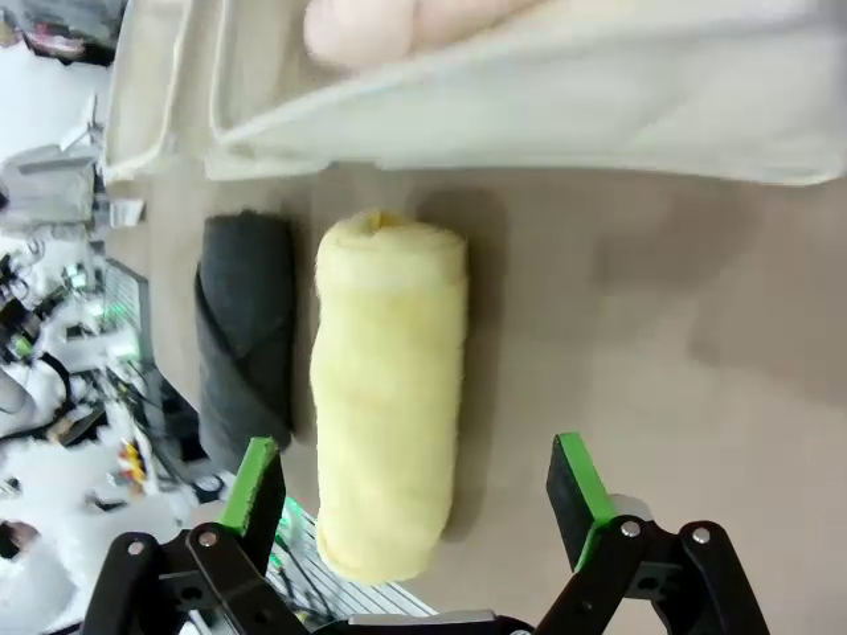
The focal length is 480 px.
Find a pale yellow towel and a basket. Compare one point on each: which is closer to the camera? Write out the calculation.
Pale yellow towel: at (387, 398), depth: about 23.5 cm
Basket: at (596, 126), depth: about 13.5 cm
Comparison: 13.5 < 23.5
Closer: basket
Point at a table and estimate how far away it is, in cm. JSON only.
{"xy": [662, 304], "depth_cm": 19.2}
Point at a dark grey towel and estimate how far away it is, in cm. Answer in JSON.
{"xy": [245, 332], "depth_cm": 35.8}
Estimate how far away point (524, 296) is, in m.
0.24
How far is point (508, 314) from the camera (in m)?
0.25
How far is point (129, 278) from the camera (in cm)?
154.1
